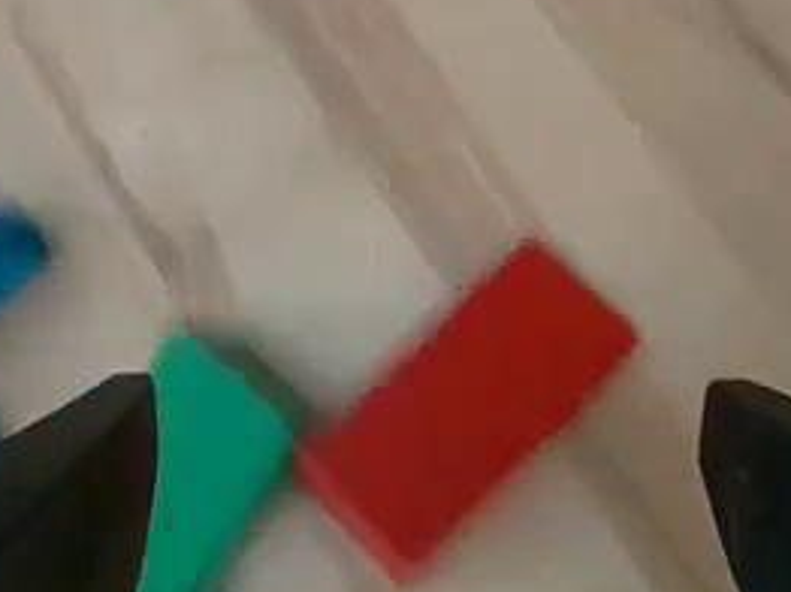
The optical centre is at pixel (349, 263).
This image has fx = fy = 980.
<question>Estimate where the red bar is relative to the camera in 3D, returning x, y, z in cm with axes x forward, y right, z down.</question>
<answer>(17.0, 2.0, 2.4)</answer>
